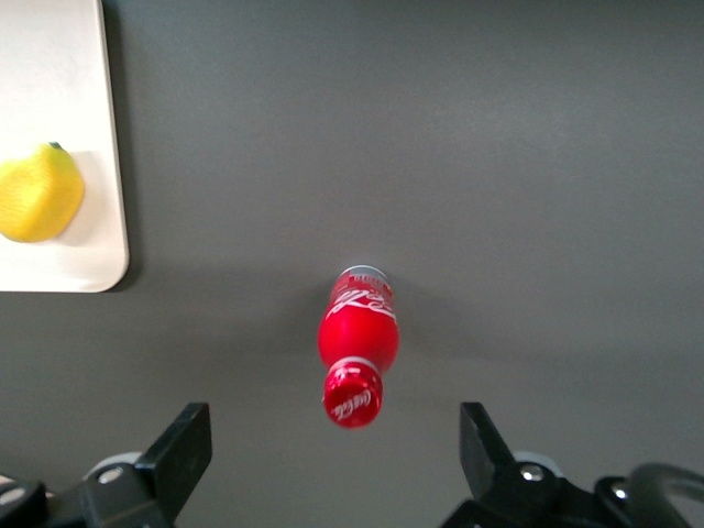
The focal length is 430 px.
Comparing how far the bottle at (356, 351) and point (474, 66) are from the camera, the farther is point (474, 66).
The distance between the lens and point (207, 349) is 15.2 in.
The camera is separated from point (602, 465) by 15.6 in.
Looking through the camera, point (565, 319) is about 14.5 in away.
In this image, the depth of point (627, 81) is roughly 13.0 in.
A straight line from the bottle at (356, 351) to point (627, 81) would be 12.0 in long.
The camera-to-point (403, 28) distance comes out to 12.9 in.
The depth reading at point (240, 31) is 13.1 in.
